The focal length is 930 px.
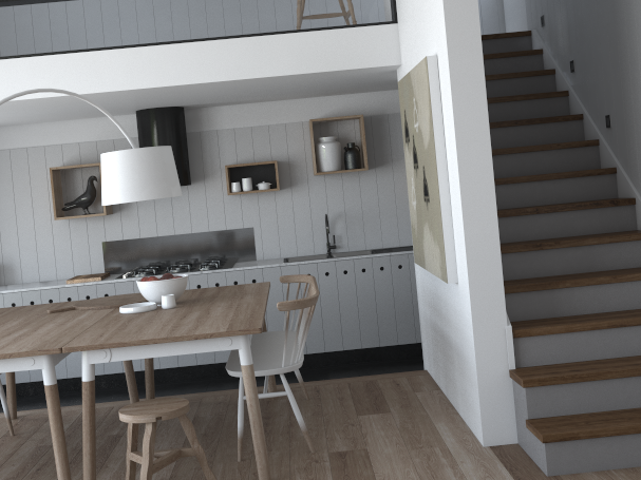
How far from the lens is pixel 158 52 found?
6315 mm

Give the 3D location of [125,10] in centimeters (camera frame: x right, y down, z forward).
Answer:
(-135, -159, 636)

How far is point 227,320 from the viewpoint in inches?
187

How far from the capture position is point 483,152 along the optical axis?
4.66 meters

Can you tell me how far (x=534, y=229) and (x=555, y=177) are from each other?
45 centimetres

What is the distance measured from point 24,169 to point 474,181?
4907 millimetres

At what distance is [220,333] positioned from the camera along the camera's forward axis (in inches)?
173

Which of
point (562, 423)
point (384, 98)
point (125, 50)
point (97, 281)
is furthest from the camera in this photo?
point (384, 98)

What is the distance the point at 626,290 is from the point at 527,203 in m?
0.99

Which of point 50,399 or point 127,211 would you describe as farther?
point 127,211

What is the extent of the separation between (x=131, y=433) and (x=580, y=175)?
3139 millimetres

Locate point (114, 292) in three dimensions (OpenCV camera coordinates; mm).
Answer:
(-1700, 434, 7733)

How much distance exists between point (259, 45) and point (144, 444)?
10.3 feet

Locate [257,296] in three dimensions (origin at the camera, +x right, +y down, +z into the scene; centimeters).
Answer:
(-38, 34, 562)

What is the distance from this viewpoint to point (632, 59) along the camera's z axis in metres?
5.40

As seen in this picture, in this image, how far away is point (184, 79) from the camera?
249 inches

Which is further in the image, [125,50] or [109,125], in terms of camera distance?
[109,125]

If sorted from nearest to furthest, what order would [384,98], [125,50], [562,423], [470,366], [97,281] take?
[562,423], [470,366], [125,50], [97,281], [384,98]

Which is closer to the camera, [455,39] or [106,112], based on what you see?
[455,39]

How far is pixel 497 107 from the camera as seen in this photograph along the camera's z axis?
21.6ft

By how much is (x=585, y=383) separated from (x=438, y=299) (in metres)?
1.42

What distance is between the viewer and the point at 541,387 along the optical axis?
4482 millimetres

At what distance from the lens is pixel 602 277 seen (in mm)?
5005
